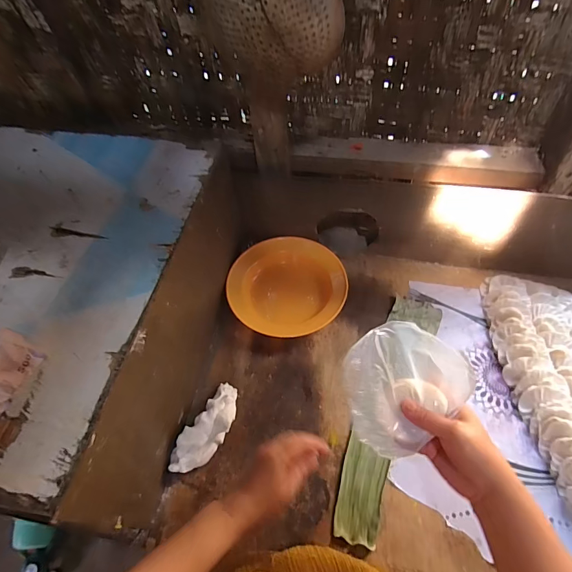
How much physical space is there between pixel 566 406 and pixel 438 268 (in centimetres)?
30.3

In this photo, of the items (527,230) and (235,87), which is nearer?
(527,230)

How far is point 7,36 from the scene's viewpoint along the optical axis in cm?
66.5

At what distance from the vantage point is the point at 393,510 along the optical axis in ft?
1.59

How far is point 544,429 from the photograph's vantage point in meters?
0.52

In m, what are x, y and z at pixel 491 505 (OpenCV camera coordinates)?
(0.189, 0.202, 0.330)

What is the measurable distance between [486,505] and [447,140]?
2.082ft

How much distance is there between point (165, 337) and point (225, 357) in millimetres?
185

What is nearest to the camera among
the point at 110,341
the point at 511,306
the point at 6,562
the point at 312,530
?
the point at 110,341

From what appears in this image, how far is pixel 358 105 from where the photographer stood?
0.70 m

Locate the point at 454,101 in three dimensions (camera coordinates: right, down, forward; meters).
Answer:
(0.308, -0.338, 0.658)

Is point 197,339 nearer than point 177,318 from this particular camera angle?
No

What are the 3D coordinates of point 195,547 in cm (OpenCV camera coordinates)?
(-8.6, 24.9, 34.3)

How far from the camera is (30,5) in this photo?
62.7cm

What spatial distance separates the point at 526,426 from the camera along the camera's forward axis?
1.758 feet

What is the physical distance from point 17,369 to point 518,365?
0.67 m

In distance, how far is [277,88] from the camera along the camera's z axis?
0.54m

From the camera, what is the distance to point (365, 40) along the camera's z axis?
0.61m

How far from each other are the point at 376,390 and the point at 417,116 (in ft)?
1.86

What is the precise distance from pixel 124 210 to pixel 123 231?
38 mm

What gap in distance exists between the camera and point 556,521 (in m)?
0.47

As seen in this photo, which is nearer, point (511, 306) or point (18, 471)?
point (18, 471)

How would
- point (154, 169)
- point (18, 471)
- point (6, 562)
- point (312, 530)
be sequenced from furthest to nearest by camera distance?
point (6, 562)
point (154, 169)
point (312, 530)
point (18, 471)
